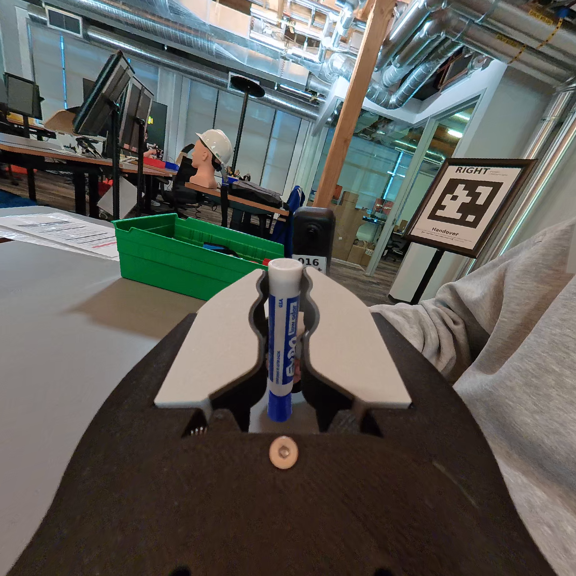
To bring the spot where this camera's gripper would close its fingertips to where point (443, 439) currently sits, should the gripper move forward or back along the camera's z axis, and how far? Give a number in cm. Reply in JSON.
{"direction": "back", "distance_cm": 8.9}

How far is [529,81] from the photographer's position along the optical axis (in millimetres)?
2256

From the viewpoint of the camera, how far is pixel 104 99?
89.3 centimetres

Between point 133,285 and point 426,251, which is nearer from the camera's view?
point 133,285

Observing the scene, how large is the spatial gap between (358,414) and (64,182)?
239.43 inches

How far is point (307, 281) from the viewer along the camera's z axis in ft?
0.39

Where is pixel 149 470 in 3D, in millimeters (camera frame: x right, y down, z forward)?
(-27, 36, 47)

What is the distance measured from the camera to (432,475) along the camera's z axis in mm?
47

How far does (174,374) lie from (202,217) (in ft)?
16.29

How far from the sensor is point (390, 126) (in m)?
4.76

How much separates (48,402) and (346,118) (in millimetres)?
3103

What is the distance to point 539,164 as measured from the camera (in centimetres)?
219.7

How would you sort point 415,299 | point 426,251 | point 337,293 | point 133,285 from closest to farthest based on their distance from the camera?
point 337,293 < point 133,285 < point 415,299 < point 426,251

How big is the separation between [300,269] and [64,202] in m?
4.46

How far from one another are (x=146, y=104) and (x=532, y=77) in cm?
332.6

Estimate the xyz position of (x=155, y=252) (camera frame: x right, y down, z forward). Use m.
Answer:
(-0.226, -0.061, 0.413)

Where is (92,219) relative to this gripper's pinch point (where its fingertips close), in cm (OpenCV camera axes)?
(-56.1, -18.7, 55.2)

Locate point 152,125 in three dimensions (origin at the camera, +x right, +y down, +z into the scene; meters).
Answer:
(-2.757, -3.313, 4.919)

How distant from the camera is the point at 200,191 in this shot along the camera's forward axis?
66.48 inches

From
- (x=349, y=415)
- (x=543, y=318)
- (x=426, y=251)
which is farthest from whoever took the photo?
(x=426, y=251)

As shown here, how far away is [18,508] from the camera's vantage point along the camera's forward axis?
0.15m

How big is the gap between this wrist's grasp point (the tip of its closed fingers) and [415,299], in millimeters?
872

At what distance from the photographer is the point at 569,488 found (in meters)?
0.19

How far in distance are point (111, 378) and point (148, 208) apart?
421.7 cm

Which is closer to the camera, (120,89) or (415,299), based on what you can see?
(415,299)

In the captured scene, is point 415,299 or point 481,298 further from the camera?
point 415,299

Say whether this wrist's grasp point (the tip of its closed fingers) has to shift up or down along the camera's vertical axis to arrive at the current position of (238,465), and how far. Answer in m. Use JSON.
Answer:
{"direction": "down", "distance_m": 0.045}
